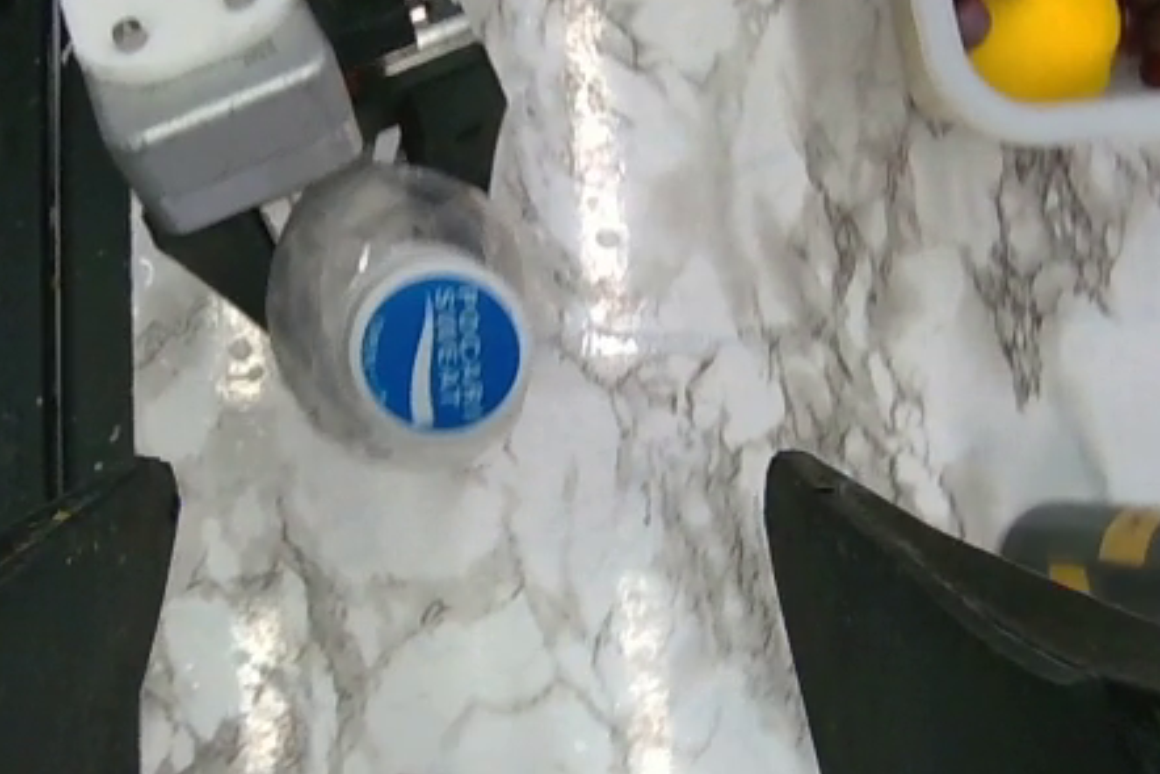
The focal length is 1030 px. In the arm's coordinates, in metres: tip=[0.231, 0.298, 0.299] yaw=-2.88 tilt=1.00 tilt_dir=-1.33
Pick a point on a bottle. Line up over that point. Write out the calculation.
Bottle: at (400, 313)
Spot straight below the gripper: (477, 478)
Offset right in the image ≈ -0.010 m
Offset up in the image ≈ 0.025 m
Image right, in the arm's axes = (cos(yaw), sin(yaw)) = (cos(-2.88), sin(-2.88)) = (-0.966, -0.259)
Image up, in the arm's axes = (-sin(yaw), cos(yaw)) = (0.259, -0.966)
Move = offset right * image right + offset up * image up = -0.010 * (-0.966, -0.259) + 0.025 * (0.259, -0.966) = (0.016, -0.022) m
Goal = tip + move = (0.231, 0.298) + (0.016, -0.022) = (0.247, 0.276) m
Length of the move = sqrt(0.016^2 + (-0.022)^2) = 0.027 m
Lined up to begin with (within 0.02 m)? 0.027 >= 0.02, so no
